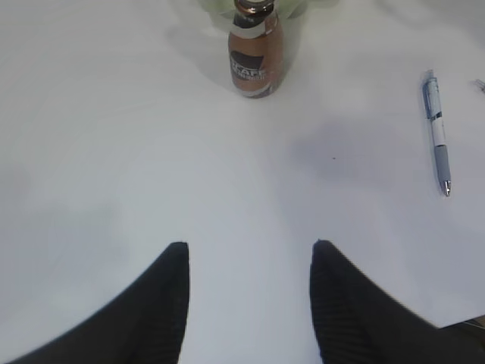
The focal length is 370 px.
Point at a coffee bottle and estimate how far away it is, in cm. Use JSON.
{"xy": [256, 33], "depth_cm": 33.6}
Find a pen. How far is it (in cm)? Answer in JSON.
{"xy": [432, 91], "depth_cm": 42.7}
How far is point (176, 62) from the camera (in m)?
0.46
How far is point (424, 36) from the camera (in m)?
0.46
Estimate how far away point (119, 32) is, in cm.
47.3
